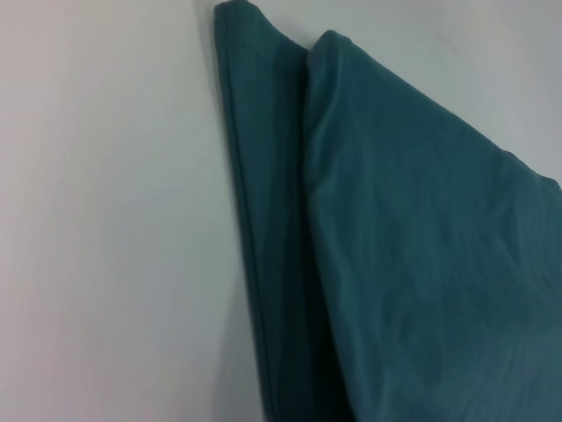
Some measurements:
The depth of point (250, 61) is 9.8 inches.
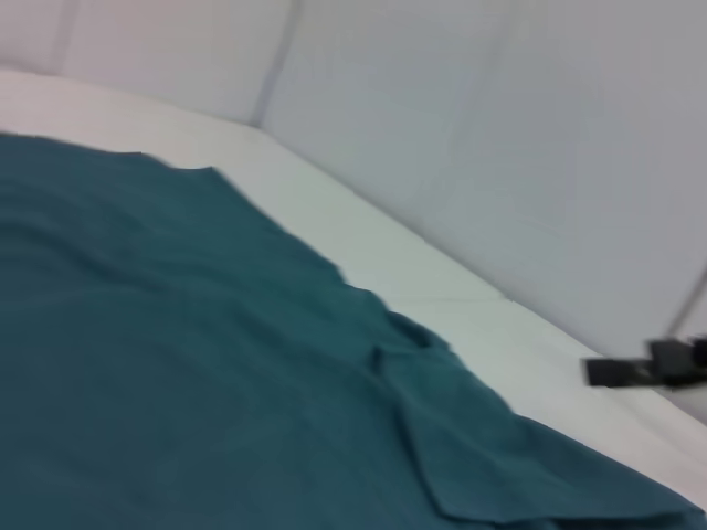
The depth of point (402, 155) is 41.2 inches.
